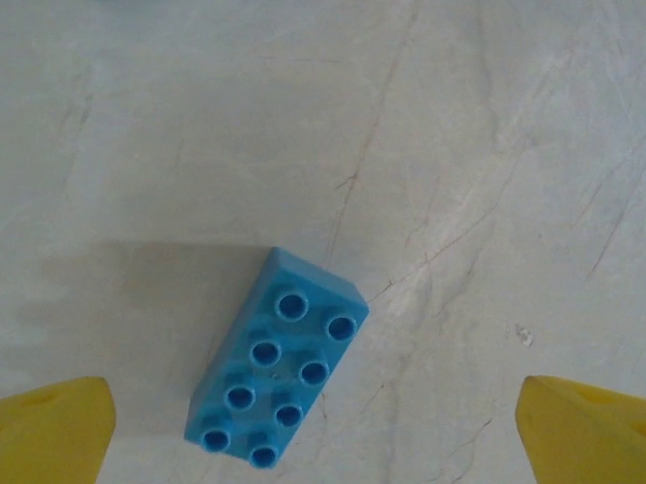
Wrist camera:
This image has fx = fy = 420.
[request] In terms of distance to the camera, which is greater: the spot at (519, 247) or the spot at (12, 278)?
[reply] the spot at (519, 247)
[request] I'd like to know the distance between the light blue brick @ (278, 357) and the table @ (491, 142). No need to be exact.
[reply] 10 centimeters
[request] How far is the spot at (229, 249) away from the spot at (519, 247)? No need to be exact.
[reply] 10 centimeters
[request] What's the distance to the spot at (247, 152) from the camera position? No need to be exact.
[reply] 13 centimeters
